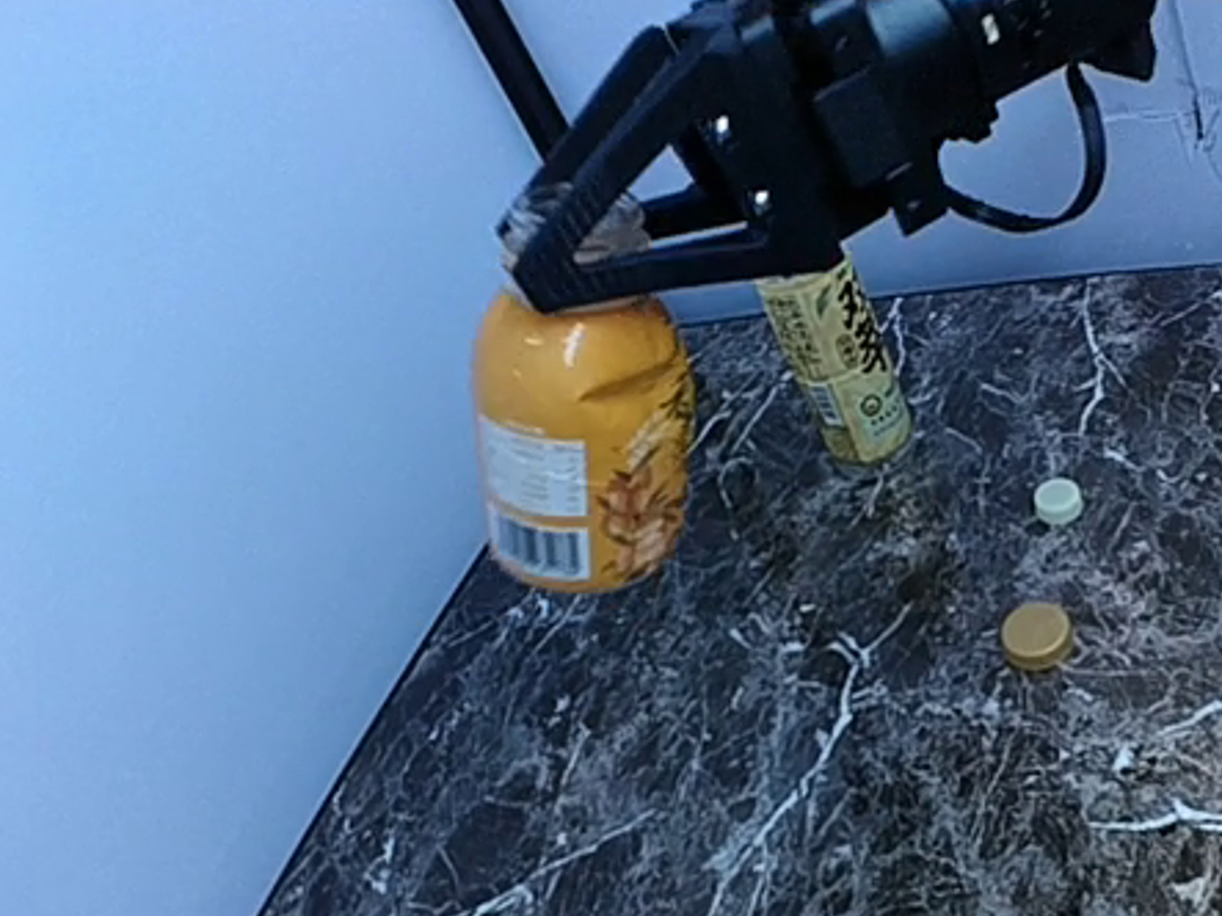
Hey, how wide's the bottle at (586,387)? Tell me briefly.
Around 66 millimetres, I'd say.

